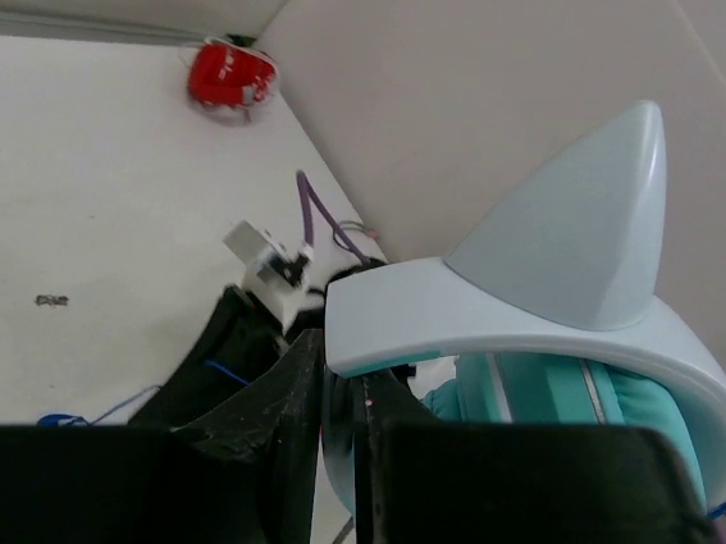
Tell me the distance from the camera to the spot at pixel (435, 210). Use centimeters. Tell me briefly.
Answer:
Around 86.7 centimeters.
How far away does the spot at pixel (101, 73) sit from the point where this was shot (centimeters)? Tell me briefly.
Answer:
Approximately 65.0 centimeters.
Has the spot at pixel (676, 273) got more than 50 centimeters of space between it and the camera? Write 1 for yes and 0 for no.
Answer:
1
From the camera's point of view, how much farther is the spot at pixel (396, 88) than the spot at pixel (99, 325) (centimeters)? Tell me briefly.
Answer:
Roughly 34.2 centimeters.
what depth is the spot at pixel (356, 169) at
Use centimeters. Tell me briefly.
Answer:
The depth is 92.3 centimeters.
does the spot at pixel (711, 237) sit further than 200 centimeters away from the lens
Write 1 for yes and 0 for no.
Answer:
0
